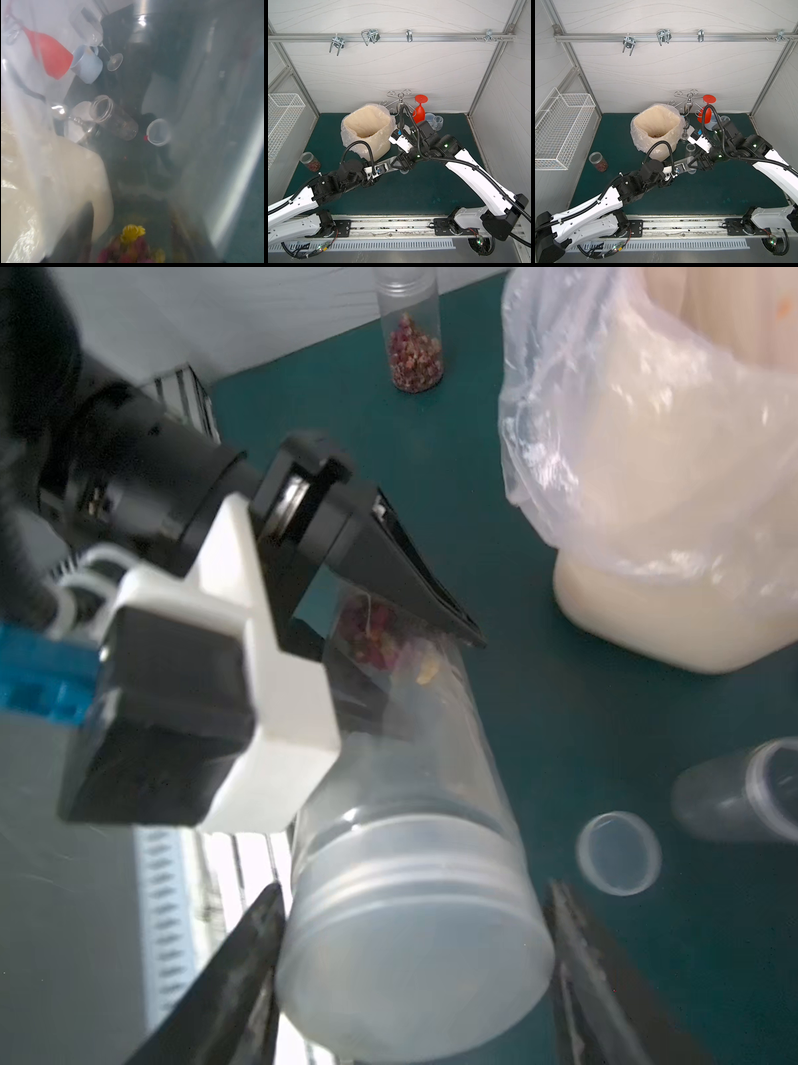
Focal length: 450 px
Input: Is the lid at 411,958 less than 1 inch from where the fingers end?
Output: yes
